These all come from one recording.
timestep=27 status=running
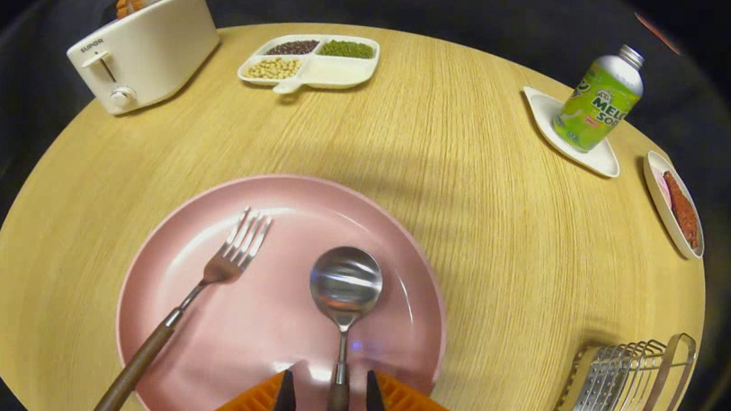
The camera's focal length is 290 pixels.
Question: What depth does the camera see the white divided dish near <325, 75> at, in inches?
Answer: 11.3 in

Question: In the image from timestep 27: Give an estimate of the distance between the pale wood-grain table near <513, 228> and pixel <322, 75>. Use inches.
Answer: 9.8 in

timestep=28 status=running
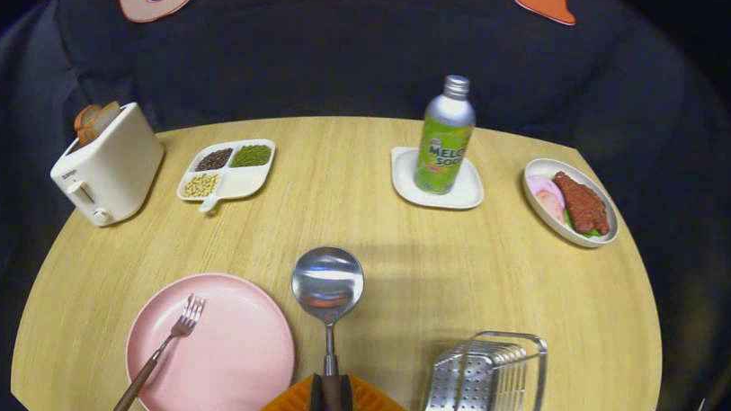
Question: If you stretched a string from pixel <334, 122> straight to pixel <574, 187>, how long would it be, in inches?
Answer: 18.5 in

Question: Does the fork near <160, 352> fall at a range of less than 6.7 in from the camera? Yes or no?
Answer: no

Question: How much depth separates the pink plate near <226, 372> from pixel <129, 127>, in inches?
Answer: 5.6 in

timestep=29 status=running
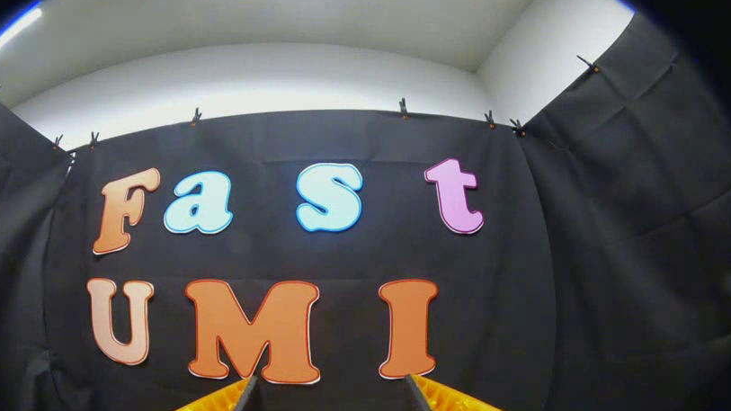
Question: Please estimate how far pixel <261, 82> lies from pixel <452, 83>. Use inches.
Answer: 47.7 in

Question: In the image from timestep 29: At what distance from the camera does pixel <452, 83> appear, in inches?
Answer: 71.0 in

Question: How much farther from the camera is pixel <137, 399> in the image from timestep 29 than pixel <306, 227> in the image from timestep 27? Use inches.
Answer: 10.2 in

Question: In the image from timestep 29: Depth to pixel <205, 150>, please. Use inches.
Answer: 34.3 in

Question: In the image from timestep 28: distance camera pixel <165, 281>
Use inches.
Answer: 11.9 in

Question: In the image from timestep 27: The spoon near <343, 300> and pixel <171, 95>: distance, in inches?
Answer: 13.0 in

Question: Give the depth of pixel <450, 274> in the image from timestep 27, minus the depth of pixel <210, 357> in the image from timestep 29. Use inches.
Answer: -14.8 in

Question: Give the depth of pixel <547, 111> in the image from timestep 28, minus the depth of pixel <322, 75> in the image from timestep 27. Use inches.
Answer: 11.9 in

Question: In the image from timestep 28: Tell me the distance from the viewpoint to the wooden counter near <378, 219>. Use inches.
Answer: 15.1 in

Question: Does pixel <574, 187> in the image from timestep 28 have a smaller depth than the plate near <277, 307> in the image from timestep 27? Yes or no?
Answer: no

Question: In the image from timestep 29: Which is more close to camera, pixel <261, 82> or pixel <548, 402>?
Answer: pixel <548, 402>

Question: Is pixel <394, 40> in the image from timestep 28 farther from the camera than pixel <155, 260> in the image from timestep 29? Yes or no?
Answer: no

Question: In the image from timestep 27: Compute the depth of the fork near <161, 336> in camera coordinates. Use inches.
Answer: 5.0 in

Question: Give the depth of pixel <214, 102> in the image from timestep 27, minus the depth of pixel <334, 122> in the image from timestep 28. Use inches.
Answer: -11.8 in

